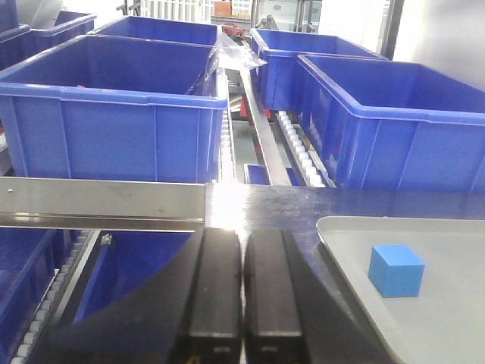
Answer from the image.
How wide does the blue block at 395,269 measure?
5.0 cm
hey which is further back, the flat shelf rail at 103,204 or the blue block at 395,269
The flat shelf rail
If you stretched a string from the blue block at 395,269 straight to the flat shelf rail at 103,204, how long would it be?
45.9 cm
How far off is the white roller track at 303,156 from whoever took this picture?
79.7 cm
